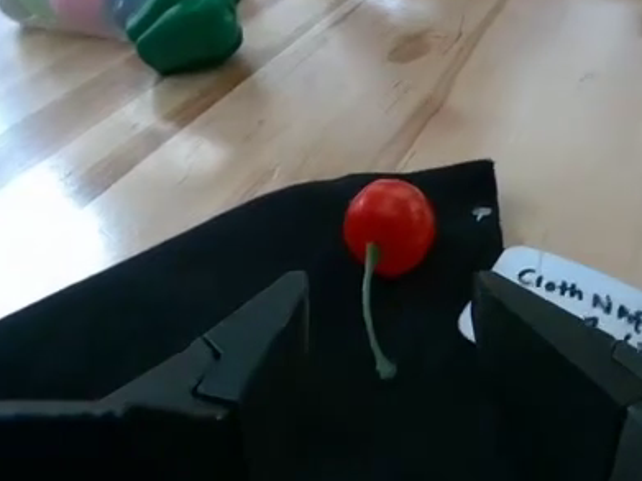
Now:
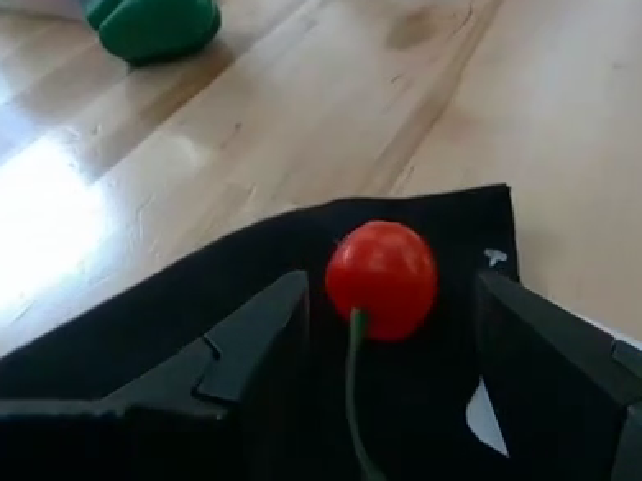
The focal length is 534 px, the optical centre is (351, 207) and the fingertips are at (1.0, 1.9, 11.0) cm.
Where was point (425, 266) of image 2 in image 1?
[426, 216]
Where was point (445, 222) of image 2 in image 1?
[441, 189]
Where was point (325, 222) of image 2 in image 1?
[341, 189]
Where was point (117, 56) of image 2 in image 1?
[149, 66]
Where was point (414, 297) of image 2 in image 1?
[417, 237]
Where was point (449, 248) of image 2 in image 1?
[444, 208]
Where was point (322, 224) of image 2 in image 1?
[338, 190]
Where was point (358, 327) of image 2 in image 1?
[372, 256]
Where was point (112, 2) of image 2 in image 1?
[149, 19]
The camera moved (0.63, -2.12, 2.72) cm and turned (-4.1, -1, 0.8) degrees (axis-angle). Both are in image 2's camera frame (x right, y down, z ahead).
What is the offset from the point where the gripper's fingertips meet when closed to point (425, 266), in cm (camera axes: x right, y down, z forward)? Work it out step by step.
In image 1: (426, 216)
Lens distortion: small
Corrected for the turn = (426, 216) rotated by (4.1, 1, -0.8) degrees = (435, 177)
Disparity in y = 177 - 266 = -89 px
Pixels from centre = 177 - 207 = -30 px
Depth = (focal length * move down - pixels from centre * move ahead) / disparity = (534 * (-2.12) - (-30) * 2.72) / (-89) = (-1132.08 - (-81.6)) / (-89) = -1050.48 / (-89) = 11.8 cm
Right of the camera = (x - centre x) * depth / focal length = (425 - 351) * 11.8 / 534 = 1.6 cm
Down from the camera = (y - centre y) * depth / focal length = (266 - 207) * 11.8 / 534 = 1.3 cm
Offset = (right, down, depth) - fingertips = (1.6, 1.3, 11.8) - (1.0, 1.9, 11.0) = (0.6, -0.6, 0.8) cm
If I closed now, would that point be between the fingertips? maybe
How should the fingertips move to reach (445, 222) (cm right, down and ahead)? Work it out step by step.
In image 1: (441, 189)
Lens distortion: small
Corrected for the turn = (441, 189) rotated by (4.1, 1, -0.8) degrees = (451, 149)
Disparity in y = 149 - 222 = -73 px
Pixels from centre = 149 - 207 = -58 px
Depth = (focal length * move down - pixels from centre * move ahead) / disparity = (534 * (-2.12) - (-58) * 2.72) / (-73) = (-1132.08 - (-157.76)) / (-73) = -974.32 / (-73) = 13.3 cm
Right of the camera = (x - centre x) * depth / focal length = (445 - 351) * 13.3 / 534 = 2.3 cm
Down from the camera = (y - centre y) * depth / focal length = (222 - 207) * 13.3 / 534 = 0.4 cm
Offset = (right, down, depth) - fingertips = (2.3, 0.4, 13.3) - (1.0, 1.9, 11.0) = (1.3, -1.5, 2.3) cm
If I closed now, would that point be between the fingertips? no
